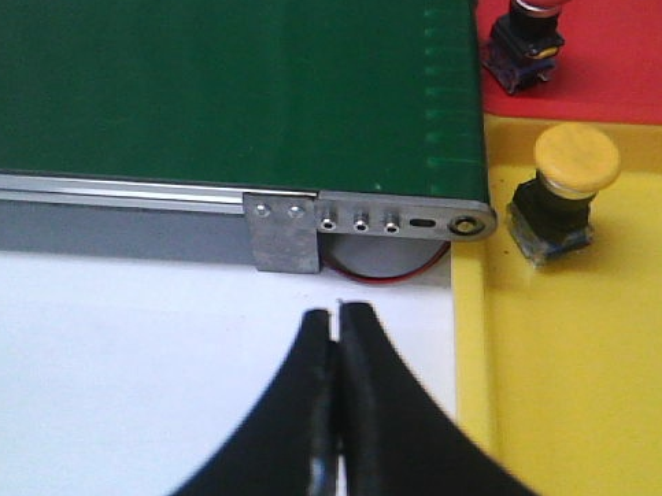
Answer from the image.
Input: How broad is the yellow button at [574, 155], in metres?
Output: 0.036 metres.
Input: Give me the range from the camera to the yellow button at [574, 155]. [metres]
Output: 0.300 metres.
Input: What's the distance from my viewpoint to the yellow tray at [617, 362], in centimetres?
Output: 32.4 centimetres.
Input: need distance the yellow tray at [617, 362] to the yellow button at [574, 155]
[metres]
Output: 0.104 metres.
